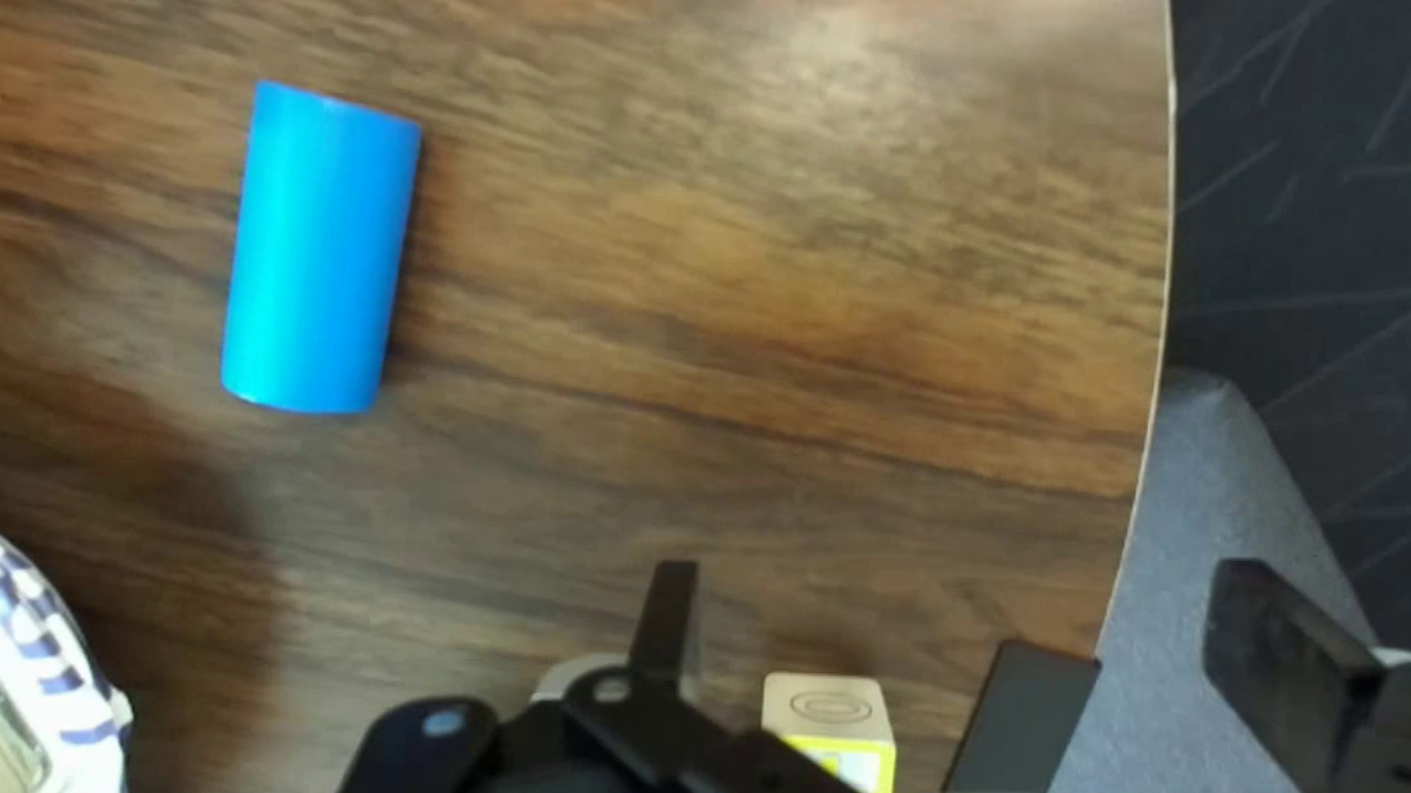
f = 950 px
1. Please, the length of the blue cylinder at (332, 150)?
~0.060 meters.
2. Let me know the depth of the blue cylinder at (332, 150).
~0.176 meters.
